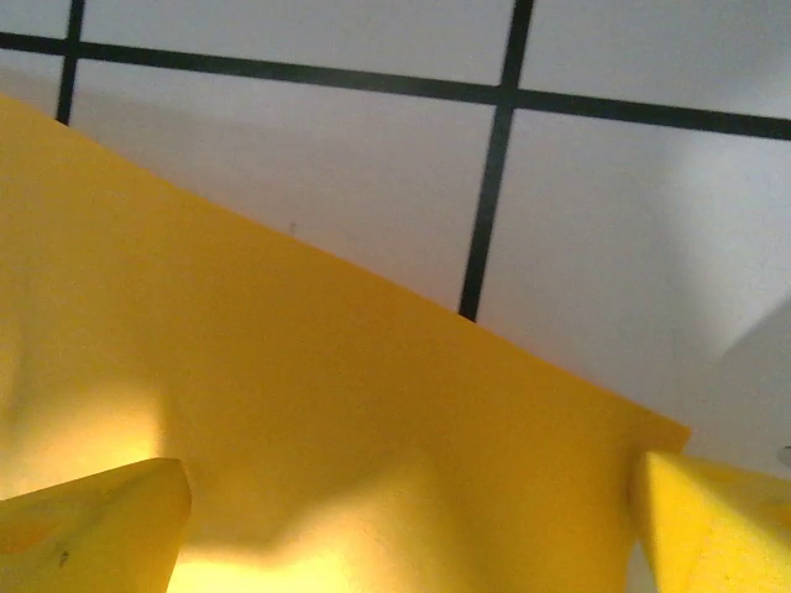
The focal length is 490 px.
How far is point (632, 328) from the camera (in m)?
0.09
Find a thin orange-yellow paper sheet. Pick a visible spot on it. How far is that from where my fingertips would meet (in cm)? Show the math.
Where the fingertips would meet: at (405, 481), depth ≈ 9.3 cm
Thin orange-yellow paper sheet: at (171, 328), depth ≈ 10.8 cm
Forward = object depth - fingertip depth = 10.8 - 9.3 = 1.5 cm
Right of the fingertips ≈ -5.2 cm
Down from the fingertips ≈ -2.9 cm
Total distance = √(forward² + right² + down²) = √(1.5² + (-5.2)² + (-2.9)²) = 6.1 cm
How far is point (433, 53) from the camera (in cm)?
9.8
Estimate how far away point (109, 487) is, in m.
0.08
